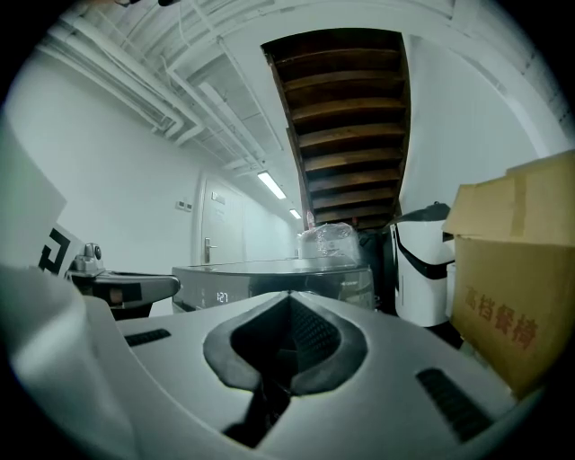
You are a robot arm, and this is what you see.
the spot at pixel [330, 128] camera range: 3.9ft
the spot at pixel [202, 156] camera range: 5.4ft
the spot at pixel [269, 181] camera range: 8.0ft
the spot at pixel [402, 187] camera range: 5.0ft
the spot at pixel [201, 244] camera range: 5.0ft
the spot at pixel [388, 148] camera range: 3.9ft
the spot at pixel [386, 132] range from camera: 3.3ft
